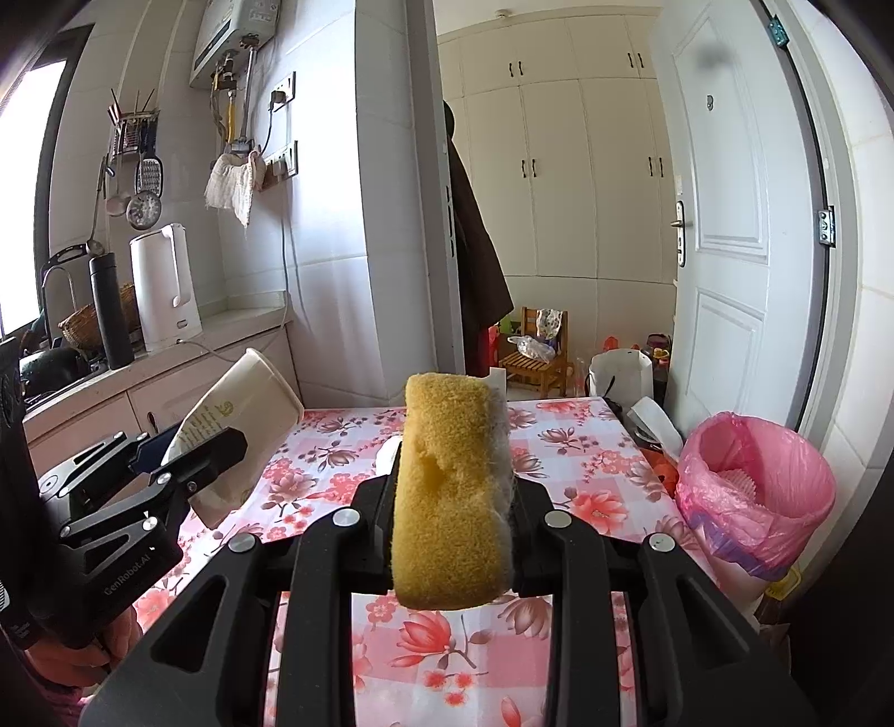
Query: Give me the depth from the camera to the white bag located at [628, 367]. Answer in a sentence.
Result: The white bag located at [628, 367] appears at a camera distance of 60.8 in.
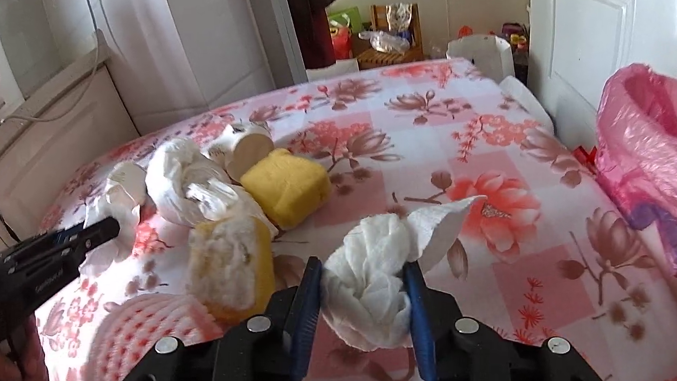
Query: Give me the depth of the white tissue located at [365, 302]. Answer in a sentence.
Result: The white tissue located at [365, 302] appears at a camera distance of 4.0 in.
